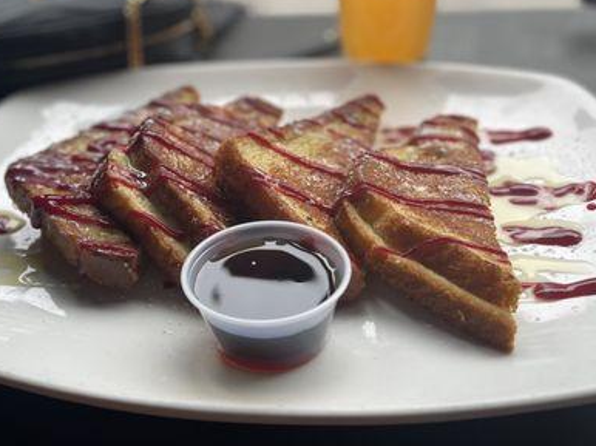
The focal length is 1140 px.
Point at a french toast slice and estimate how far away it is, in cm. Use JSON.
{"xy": [434, 227], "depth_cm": 47.5}
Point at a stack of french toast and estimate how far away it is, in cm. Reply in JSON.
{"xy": [280, 179], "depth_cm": 49.7}
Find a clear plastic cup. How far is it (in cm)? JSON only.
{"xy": [277, 331], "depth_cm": 42.6}
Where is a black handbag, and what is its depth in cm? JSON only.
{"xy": [56, 33], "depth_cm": 64.0}
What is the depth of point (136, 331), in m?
0.46
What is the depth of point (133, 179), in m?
0.50
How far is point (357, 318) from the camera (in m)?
0.46
